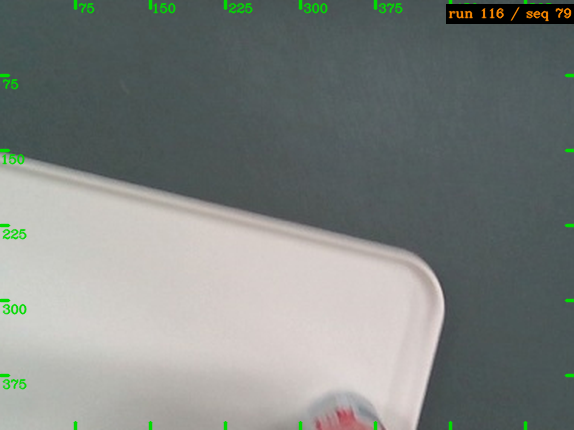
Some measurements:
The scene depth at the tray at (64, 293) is 345 millimetres.
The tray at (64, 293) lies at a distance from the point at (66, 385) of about 53 millimetres.
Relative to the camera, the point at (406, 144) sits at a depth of 348 millimetres.
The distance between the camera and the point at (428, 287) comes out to 348 millimetres.
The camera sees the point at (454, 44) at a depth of 349 millimetres.
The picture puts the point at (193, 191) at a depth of 346 millimetres.
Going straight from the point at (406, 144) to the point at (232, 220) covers 112 millimetres.
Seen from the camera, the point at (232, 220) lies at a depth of 347 millimetres.
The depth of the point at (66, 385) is 344 millimetres.
